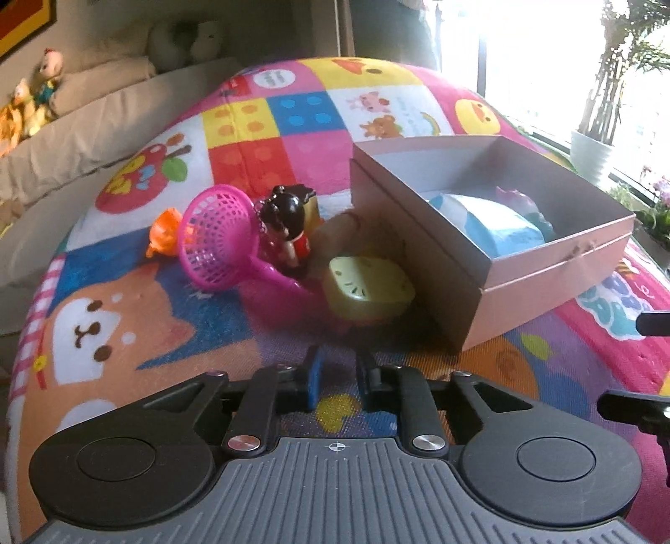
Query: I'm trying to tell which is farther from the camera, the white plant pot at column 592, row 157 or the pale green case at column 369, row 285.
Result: the white plant pot
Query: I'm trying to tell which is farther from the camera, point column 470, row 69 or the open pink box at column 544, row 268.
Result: point column 470, row 69
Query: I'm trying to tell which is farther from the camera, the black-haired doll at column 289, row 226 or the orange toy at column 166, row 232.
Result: the orange toy
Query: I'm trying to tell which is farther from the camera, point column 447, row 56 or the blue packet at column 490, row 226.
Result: point column 447, row 56
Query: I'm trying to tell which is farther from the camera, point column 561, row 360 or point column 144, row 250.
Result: point column 144, row 250
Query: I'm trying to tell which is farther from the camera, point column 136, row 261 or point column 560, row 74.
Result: point column 560, row 74
